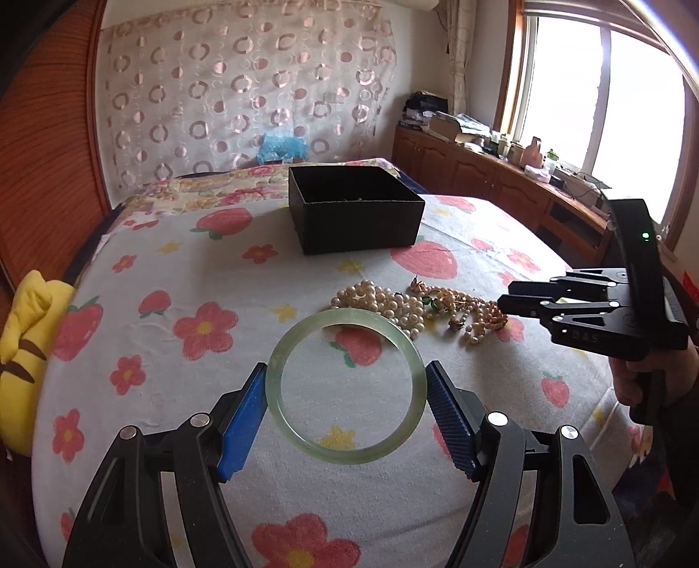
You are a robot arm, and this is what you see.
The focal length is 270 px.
<question>Distance of pixel <310, 515> from the lens?
(A) 4 cm
(B) 10 cm
(C) 17 cm
(D) 6 cm</question>
<answer>(B) 10 cm</answer>
<question>Where along the depth axis is pixel <282, 388>, counting from the camera?
(A) 31 cm
(B) 61 cm
(C) 8 cm
(D) 16 cm</question>
<answer>(D) 16 cm</answer>
<question>Does pixel <342, 82> appear deeper in the image than pixel <263, 300>?
(A) Yes
(B) No</question>
<answer>(A) Yes</answer>
